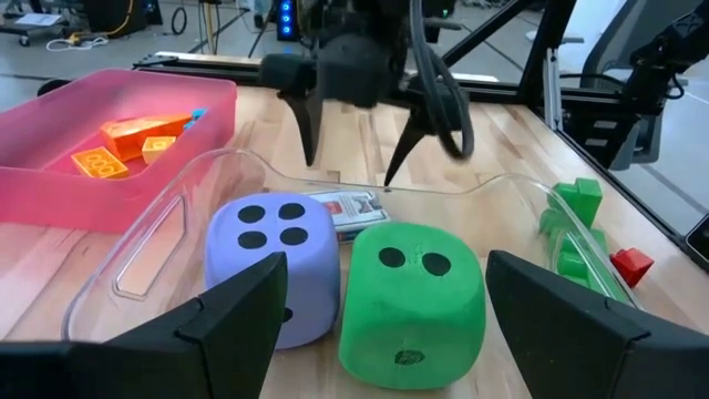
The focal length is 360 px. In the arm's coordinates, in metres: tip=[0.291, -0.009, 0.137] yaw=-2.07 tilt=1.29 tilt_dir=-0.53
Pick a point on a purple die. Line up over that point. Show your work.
Purple die: at (310, 273)
Spot straight below the gripper: below the picture
Offset right in the picture: about -0.033 m
Offset up in the picture: about 0.072 m
Picture right, in the arm's axes = (cos(yaw), sin(yaw)) = (cos(-2.07), sin(-2.07)) = (-0.479, -0.878)
Picture up, in the arm's axes = (-sin(yaw), cos(yaw)) = (0.878, -0.479)
Move = offset right * picture right + offset up * picture up = -0.033 * (-0.479, -0.878) + 0.072 * (0.878, -0.479) = (0.079, -0.006) m
Goal = tip + move = (0.291, -0.009) + (0.079, -0.006) = (0.370, -0.015) m
Distance to move = sqrt(0.079^2 + (-0.006)^2) = 0.079 m
Lined up before the move (within 0.02 m)? 0.079 >= 0.02, so no
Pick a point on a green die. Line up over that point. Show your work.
Green die: at (412, 302)
Spot straight below the gripper: below the picture
Offset right in the picture: about 0.024 m
Offset up in the picture: about 0.044 m
Picture right, in the arm's axes = (cos(yaw), sin(yaw)) = (cos(-2.07), sin(-2.07)) = (-0.479, -0.878)
Picture up, in the arm's axes = (-sin(yaw), cos(yaw)) = (0.878, -0.479)
Move = offset right * picture right + offset up * picture up = 0.024 * (-0.479, -0.878) + 0.044 * (0.878, -0.479) = (0.027, -0.042) m
Goal = tip + move = (0.291, -0.009) + (0.027, -0.042) = (0.318, -0.051) m
Distance to move = sqrt(0.027^2 + (-0.042)^2) = 0.050 m
Lined up before the move (within 0.02 m)? 0.050 >= 0.02, so no
